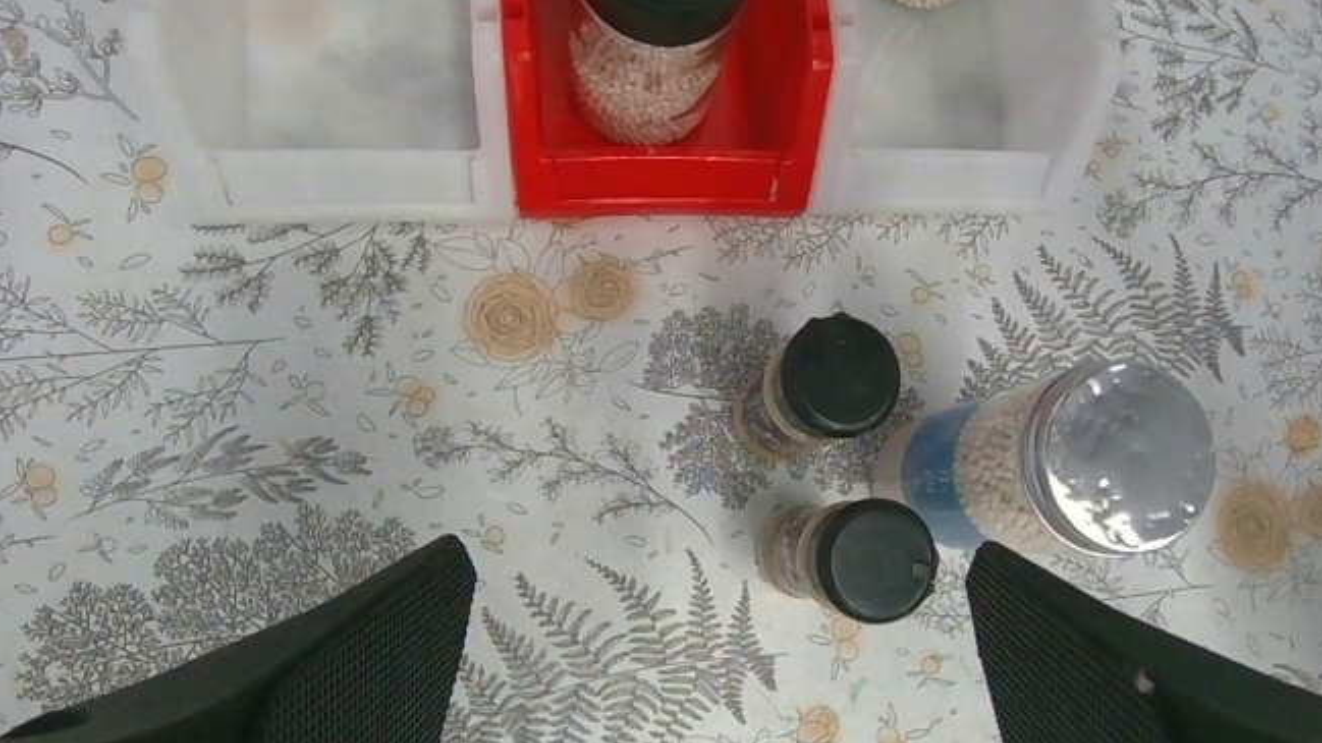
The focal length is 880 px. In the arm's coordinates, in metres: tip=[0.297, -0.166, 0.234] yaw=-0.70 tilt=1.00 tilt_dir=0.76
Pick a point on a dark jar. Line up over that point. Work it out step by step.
Dark jar: at (823, 393)
Going straight down, the gripper lands at: (635, 548)
Offset right in the picture ≈ 0.053 m
Offset up in the picture ≈ 0.050 m
Picture right, in the arm's axes = (cos(yaw), sin(yaw)) = (cos(-0.70), sin(-0.70)) = (0.765, -0.644)
Picture up, in the arm's axes = (-sin(yaw), cos(yaw)) = (0.644, 0.765)
Move = offset right × picture right + offset up × picture up = 0.053 × (0.765, -0.644) + 0.050 × (0.644, 0.765) = (0.073, 0.004) m
New position = tip + move = (0.297, -0.166) + (0.073, 0.004) = (0.370, -0.162) m
Length of the move = √(0.073² + 0.004²) = 0.073 m
Lined up before the move (within 0.02 m)? 0.073 ≥ 0.02, so no
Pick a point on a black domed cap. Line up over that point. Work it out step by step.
Black domed cap: at (878, 558)
Going straight down, the gripper lands at: (635, 548)
Offset right in the picture ≈ 0.071 m
Offset up in the picture ≈ -0.003 m
Picture right, in the arm's axes = (cos(yaw), sin(yaw)) = (cos(-0.70), sin(-0.70)) = (0.765, -0.644)
Picture up, in the arm's axes = (-sin(yaw), cos(yaw)) = (0.644, 0.765)
Move = offset right × picture right + offset up × picture up = 0.071 × (0.765, -0.644) + (-0.003) × (0.644, 0.765) = (0.052, -0.048) m
New position = tip + move = (0.297, -0.166) + (0.052, -0.048) = (0.349, -0.214) m
Length of the move = √(0.052² + (-0.048)²) = 0.071 m
Lined up before the move (within 0.02 m)? 0.071 ≥ 0.02, so no
